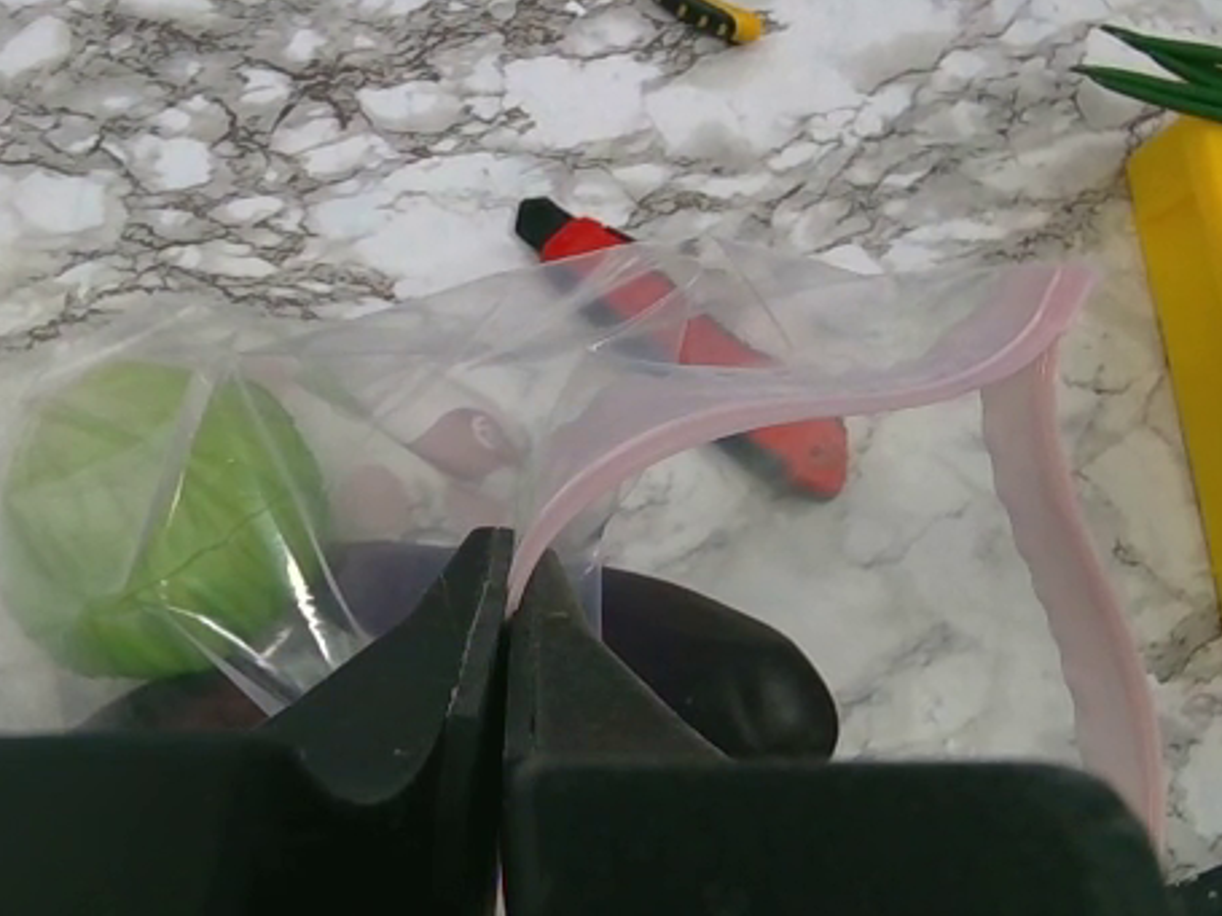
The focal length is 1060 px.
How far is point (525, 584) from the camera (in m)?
0.123
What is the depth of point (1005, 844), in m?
0.031
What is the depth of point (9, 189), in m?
0.381
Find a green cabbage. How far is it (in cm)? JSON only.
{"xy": [159, 492], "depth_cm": 28.7}
